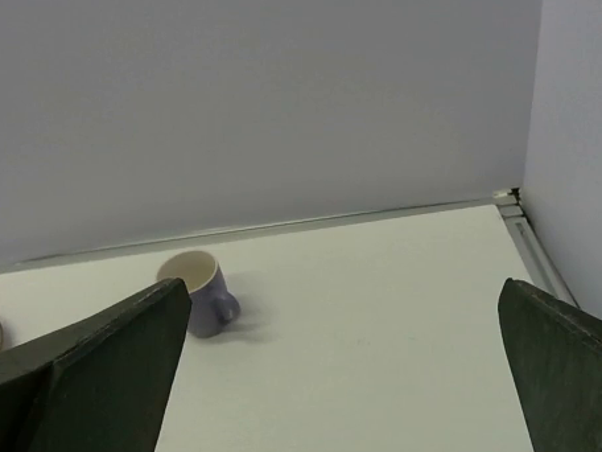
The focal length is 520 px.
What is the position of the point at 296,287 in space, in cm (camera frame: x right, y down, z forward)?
(-0.5, 8.8, 75.5)

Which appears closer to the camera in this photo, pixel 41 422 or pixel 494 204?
pixel 41 422

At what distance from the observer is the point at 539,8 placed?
0.657 meters

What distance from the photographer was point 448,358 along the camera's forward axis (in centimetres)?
61.6

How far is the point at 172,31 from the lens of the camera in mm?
675

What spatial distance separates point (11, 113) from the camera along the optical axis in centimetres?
75.0

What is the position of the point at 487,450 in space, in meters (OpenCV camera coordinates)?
(0.193, 0.231, 0.525)

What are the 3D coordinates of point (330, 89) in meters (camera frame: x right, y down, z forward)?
(0.043, -0.193, 0.731)

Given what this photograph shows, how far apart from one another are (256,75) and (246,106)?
4.9 cm

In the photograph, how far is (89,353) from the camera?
0.098 metres

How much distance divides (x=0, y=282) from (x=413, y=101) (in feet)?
2.377

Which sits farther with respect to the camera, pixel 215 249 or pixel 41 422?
pixel 215 249

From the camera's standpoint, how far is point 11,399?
7.6cm

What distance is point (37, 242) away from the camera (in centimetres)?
91.4

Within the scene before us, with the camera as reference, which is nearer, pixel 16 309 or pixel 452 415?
pixel 452 415

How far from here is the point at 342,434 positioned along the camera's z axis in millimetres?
569

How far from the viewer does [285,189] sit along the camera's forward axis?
848 mm

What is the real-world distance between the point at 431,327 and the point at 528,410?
1.815 ft

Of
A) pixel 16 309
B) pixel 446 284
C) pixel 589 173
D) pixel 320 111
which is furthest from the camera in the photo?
pixel 16 309

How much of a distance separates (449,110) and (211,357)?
19.03 inches

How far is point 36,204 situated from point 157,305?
32.55 inches

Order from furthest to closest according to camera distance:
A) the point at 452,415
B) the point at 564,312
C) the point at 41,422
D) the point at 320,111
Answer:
1. the point at 320,111
2. the point at 452,415
3. the point at 564,312
4. the point at 41,422

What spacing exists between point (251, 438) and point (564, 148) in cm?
53.1
